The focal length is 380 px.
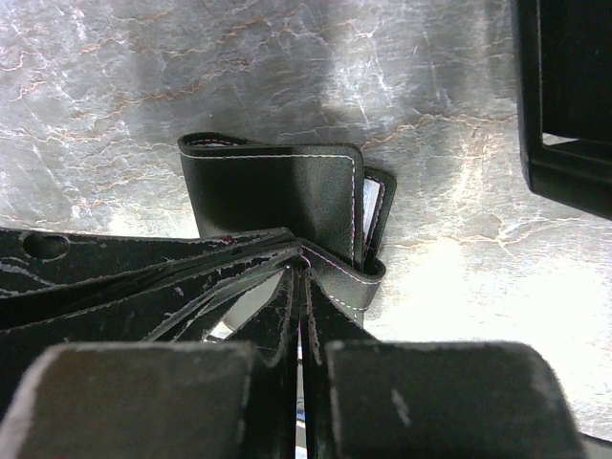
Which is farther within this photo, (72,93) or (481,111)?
(72,93)

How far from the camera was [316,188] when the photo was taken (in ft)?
0.431

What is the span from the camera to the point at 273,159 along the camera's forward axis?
0.425 ft

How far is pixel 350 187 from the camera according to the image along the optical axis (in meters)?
0.128

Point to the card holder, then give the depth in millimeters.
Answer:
(278, 196), 137 millimeters

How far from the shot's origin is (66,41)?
0.140m

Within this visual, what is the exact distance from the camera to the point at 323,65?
12.0cm

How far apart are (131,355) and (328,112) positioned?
0.111 m

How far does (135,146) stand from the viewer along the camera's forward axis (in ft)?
0.533

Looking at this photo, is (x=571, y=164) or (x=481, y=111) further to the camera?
(x=481, y=111)

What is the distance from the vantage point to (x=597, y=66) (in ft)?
0.225

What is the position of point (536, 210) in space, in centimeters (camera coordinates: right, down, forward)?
(8.1, -0.7, 13.0)

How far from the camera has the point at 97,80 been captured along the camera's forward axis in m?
0.147

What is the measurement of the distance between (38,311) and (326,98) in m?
0.101

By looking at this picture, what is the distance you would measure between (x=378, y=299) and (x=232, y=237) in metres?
0.086

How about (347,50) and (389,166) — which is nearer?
(347,50)

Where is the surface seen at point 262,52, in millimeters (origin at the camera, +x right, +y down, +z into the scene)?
(-14, -59, 122)

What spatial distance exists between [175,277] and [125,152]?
0.288ft
